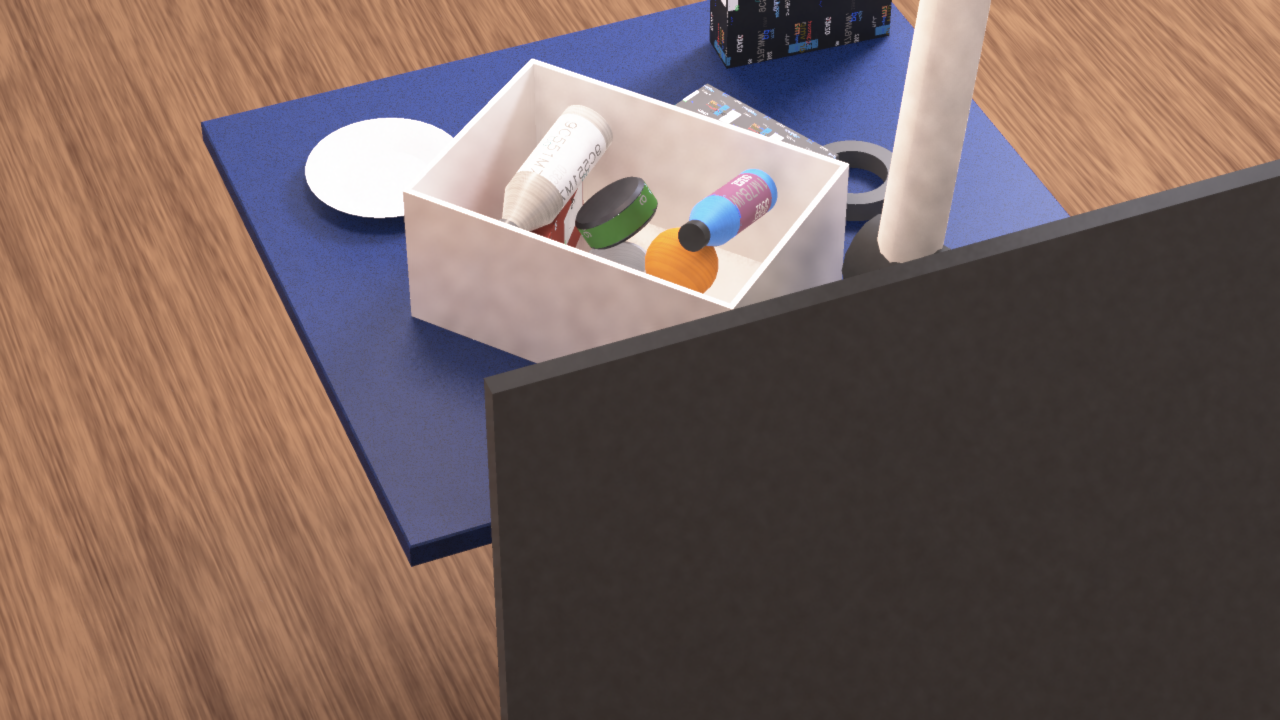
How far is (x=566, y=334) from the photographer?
2899mm

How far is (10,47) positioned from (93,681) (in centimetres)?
143.3

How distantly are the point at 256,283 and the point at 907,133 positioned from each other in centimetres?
171.8

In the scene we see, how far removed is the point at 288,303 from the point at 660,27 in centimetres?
63.8

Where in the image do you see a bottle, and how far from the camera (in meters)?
[556, 168], 2.932 meters

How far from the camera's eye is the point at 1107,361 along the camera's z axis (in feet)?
8.19

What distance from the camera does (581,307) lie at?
112.70 inches

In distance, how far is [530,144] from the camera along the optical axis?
10.218 feet

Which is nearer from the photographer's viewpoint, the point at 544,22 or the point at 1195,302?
the point at 1195,302

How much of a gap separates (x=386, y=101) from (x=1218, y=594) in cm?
112.8

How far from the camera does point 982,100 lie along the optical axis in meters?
4.59

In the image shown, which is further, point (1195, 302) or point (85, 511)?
point (85, 511)

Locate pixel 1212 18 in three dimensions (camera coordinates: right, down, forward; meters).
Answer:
(0.963, -0.574, 4.762)

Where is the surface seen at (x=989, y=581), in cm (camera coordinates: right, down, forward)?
(32.5, 20.6, 263.3)

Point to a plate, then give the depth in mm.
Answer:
(372, 164), 3191 mm

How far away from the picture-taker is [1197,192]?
2.41 meters

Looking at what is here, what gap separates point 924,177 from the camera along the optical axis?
2.77 metres

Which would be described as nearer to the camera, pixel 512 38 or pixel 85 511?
pixel 85 511

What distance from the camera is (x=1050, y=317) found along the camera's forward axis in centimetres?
242.9
